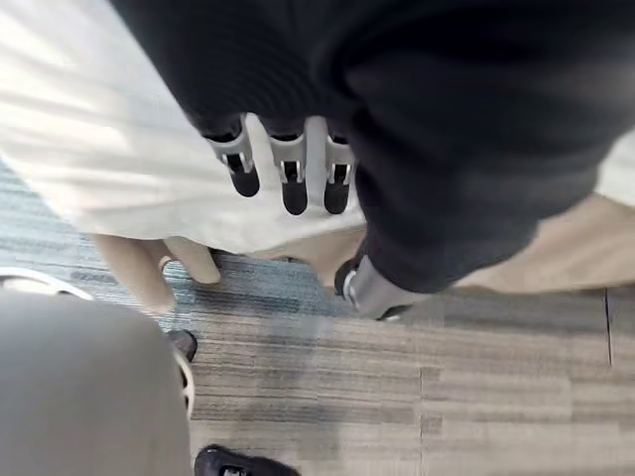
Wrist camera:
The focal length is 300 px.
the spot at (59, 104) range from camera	17 cm
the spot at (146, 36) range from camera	7 cm
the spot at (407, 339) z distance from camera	90 cm
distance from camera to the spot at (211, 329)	78 cm
